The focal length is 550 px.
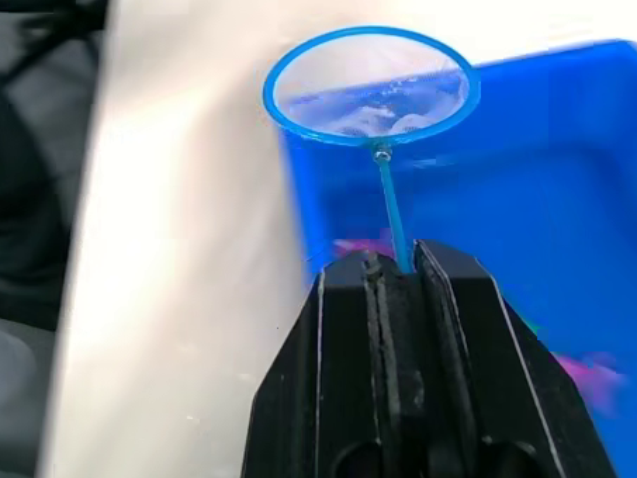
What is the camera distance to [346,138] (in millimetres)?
168

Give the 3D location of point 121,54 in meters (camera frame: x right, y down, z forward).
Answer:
(-0.157, -0.148, 0.448)

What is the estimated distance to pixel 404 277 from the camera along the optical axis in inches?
2.99

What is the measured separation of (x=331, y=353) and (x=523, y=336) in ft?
0.077

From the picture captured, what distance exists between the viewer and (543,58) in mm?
259

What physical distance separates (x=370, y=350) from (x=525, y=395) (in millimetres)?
18

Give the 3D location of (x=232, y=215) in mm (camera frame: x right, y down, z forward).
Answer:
(-49, -14, 329)

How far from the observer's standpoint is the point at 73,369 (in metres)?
0.284

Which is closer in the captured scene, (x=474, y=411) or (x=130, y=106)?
(x=474, y=411)

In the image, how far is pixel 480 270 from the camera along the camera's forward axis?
7.5 centimetres

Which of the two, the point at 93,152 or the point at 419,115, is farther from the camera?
the point at 93,152

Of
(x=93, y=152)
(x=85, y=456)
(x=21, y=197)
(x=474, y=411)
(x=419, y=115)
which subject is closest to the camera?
(x=474, y=411)

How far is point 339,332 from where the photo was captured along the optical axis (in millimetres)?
67

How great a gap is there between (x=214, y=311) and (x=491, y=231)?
0.148 meters

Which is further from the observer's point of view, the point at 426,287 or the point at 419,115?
the point at 419,115

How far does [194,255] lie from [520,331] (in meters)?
0.269

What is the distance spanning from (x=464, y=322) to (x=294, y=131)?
0.126 meters

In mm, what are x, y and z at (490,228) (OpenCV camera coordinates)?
(87, -5, 274)

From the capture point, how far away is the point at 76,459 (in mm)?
258

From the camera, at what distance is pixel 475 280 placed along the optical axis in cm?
7.2

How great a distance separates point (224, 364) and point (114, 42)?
12.27 inches

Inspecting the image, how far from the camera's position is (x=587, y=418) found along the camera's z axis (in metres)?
0.059

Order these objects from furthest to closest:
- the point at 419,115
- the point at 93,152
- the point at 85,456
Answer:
the point at 93,152 → the point at 85,456 → the point at 419,115
